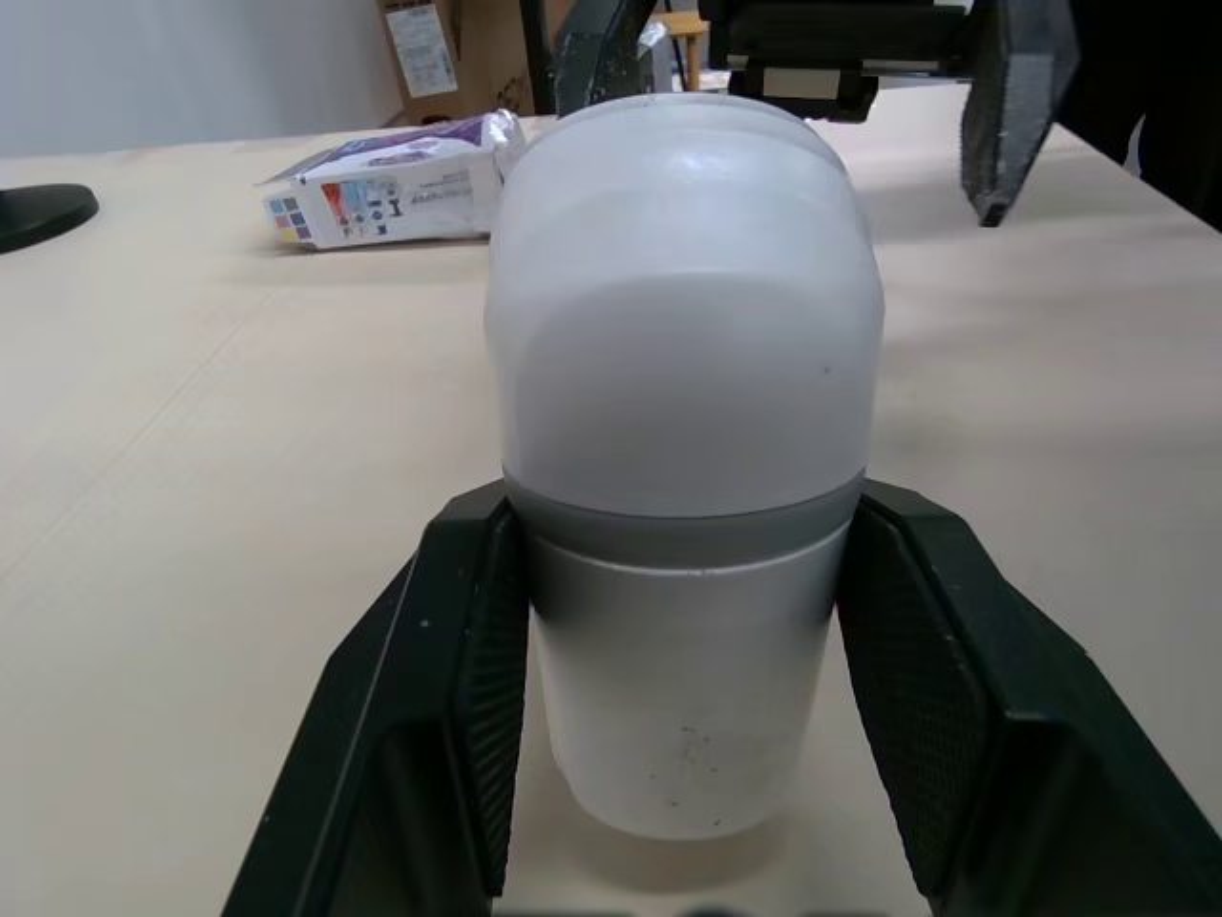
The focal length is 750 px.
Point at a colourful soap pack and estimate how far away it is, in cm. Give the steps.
Position in the image: (426, 182)
Edges: (388, 137), (408, 240)
Apparent size = √((408 − 388)² + (240 − 137)²) = 105 px
Physical size ≈ 4.8 cm
Depth = focal length × physical size ÷ apparent size = 750 × 4.8 ÷ 105 = 34.3 cm
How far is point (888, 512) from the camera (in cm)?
8.1
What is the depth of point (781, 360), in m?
0.070
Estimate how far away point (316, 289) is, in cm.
32.7
